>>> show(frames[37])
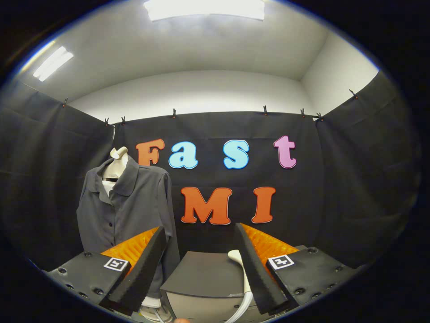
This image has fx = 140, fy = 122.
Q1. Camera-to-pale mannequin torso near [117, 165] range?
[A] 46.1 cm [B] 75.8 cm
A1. A

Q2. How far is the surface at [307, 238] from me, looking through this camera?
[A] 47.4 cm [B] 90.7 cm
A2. B

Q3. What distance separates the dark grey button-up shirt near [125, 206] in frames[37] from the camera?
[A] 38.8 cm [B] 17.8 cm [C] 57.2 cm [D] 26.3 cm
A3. A

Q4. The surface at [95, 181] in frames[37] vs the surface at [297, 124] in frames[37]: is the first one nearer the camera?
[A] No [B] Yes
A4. B

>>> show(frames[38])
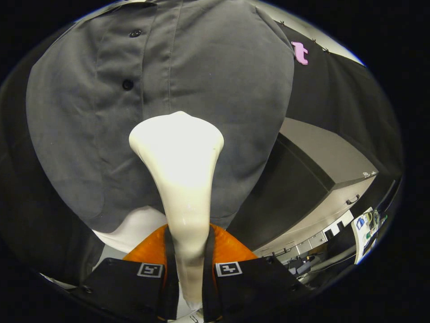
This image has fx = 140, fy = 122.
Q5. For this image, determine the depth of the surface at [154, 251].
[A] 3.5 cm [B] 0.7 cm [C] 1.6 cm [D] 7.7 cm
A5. D

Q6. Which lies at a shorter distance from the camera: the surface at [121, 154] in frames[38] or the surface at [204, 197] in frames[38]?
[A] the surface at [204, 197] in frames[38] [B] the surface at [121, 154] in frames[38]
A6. A

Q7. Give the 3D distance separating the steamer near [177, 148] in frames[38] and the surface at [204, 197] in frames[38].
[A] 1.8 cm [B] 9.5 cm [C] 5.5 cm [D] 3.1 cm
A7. C

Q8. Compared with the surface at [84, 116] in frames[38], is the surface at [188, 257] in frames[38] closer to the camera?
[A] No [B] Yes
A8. B

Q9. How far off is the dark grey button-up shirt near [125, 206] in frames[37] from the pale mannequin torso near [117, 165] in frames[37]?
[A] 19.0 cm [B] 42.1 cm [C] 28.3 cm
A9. A

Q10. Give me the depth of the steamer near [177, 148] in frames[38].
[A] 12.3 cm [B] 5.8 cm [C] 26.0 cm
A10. A

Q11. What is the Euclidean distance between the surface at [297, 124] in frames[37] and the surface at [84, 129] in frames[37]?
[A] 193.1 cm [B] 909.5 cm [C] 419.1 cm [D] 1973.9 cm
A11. A

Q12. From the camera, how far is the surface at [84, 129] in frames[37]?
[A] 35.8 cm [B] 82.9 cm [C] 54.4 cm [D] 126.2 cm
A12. B

